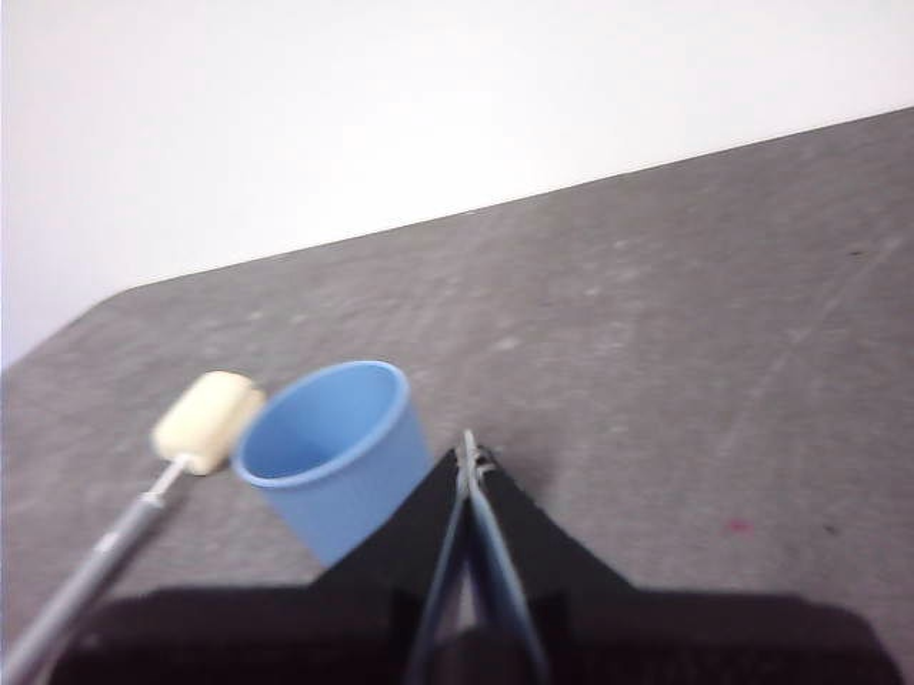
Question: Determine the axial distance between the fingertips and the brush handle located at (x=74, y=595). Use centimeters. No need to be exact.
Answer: approx. 19 cm

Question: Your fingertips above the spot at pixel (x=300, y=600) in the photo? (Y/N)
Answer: Y

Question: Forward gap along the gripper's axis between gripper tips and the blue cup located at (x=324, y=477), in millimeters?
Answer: approx. 102 mm

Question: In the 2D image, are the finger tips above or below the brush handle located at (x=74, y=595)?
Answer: above

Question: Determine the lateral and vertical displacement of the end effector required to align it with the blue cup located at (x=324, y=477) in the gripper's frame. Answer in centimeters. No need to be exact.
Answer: 6 cm to the left, 7 cm down

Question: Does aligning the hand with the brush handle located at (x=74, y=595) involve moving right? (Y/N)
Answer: N

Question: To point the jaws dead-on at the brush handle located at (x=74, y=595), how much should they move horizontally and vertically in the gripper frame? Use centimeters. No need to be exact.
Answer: 24 cm to the left, 21 cm down

